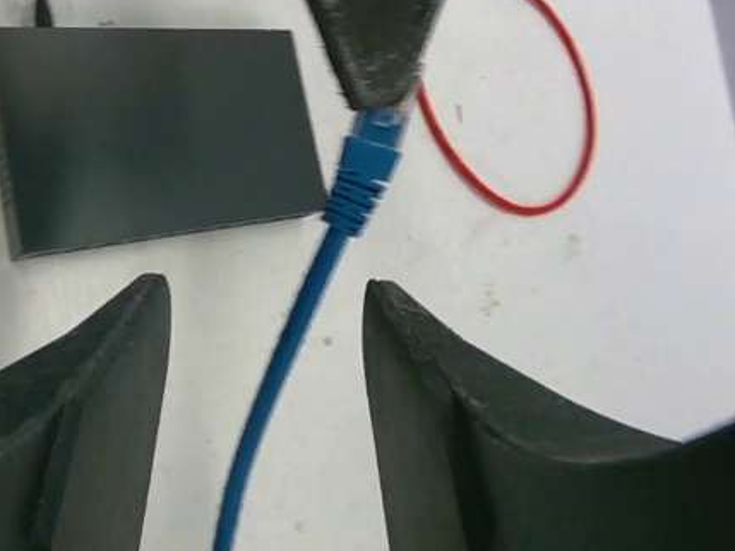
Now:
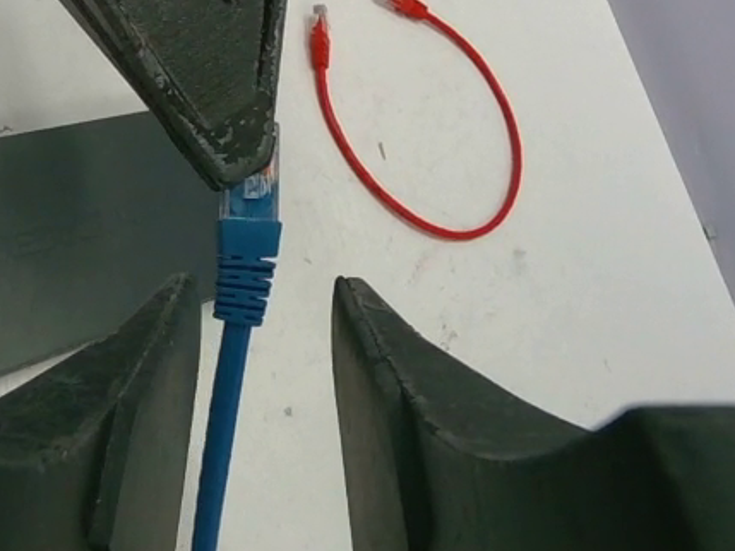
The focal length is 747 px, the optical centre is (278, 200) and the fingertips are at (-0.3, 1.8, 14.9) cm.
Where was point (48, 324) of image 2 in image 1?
[128, 210]
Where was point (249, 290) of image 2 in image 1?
[355, 204]
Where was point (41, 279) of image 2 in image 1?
[134, 167]
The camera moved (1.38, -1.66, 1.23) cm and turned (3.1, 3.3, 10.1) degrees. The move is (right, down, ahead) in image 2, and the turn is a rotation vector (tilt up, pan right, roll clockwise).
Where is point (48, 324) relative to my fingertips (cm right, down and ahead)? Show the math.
Match in image 1: (128, 210)
Lens distortion: small
Corrected for the turn = (128, 210) rotated by (-3.1, -3.3, -10.1) degrees = (90, 281)
Disparity in y = 281 − 324 = -43 px
Pixels from centre = 281 − 200 = 81 px
Depth = (focal length × move down − pixels from centre × move ahead) ÷ disparity = (747 × (-1.66) − 81 × 1.23) ÷ (-43) = (-1240.02 − 99.63) ÷ (-43) = -1339.65 ÷ (-43) = 31.2 cm
Right of the camera = (x − centre x) × depth ÷ focal length = (48 − 278) × 31.2 ÷ 747 = -9.6 cm
Down from the camera = (y − centre y) × depth ÷ focal length = (324 − 200) × 31.2 ÷ 747 = 5.2 cm
Offset = (right, down, depth) − fingertips = (-9.6, 5.2, 31.2) − (-0.3, 1.8, 14.9) = (-9.3, 3.4, 16.3) cm
If I closed now, would that point be between the fingertips? no
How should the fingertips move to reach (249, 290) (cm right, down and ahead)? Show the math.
Match in image 1: (355, 204)
Lens distortion: small
Corrected for the turn = (355, 204) rotated by (-3.1, -3.3, -10.1) degrees = (315, 234)
Disparity in x = 315 − 249 = 66 px
Pixels from centre = 315 − 278 = 37 px
Depth = (focal length × move right − pixels from centre × move ahead) ÷ disparity = (747 × 1.38 − 37 × 1.23) ÷ 66 = (1030.86 − 45.51) ÷ 66 = 985.35 ÷ 66 = 14.9 cm
Right of the camera = (x − centre x) × depth ÷ focal length = (249 − 278) × 14.9 ÷ 747 = -0.6 cm
Down from the camera = (y − centre y) × depth ÷ focal length = (290 − 200) × 14.9 ÷ 747 = 1.8 cm
Offset = (right, down, depth) − fingertips = (-0.6, 1.8, 14.9) − (-0.3, 1.8, 14.9) = (-0.3, 0.0, 0.0) cm
If I closed now, would that point be between the fingertips? yes
